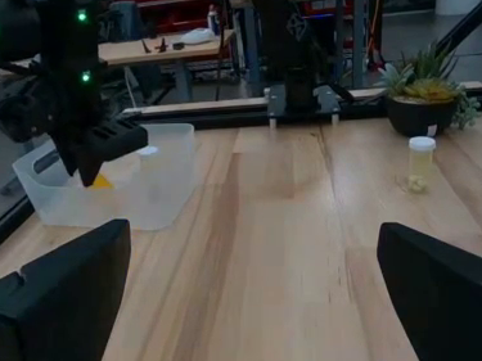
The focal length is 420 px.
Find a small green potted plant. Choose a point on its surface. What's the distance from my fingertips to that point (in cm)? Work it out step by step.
Where the fingertips would meet: pixel (264, 245), depth ≈ 11.0 cm
Small green potted plant: pixel (429, 103), depth ≈ 58.4 cm
Ahead = object depth − fingertip depth = 58.4 − 11.0 = 47.4 cm
Right of the fingertips ≈ 27.8 cm
Down from the fingertips ≈ -11.7 cm
Distance = √(ahead² + right² + down²) = √(47.4² + 27.8² + (-11.7)²) = 56.2 cm
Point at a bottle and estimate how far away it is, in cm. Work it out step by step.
Location: (420, 144)
Opposite edges: (420, 192), (422, 136)
Span in pixels = √((422 − 420)² + (192 − 136)²) = 56 px
Actual span ≈ 6.5 cm
Depth = focal length × actual span / span in pixels = 420 × 6.5 / 56 = 48.8 cm
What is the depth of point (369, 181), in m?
0.514
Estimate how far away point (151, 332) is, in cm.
33.1
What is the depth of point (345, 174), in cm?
54.4
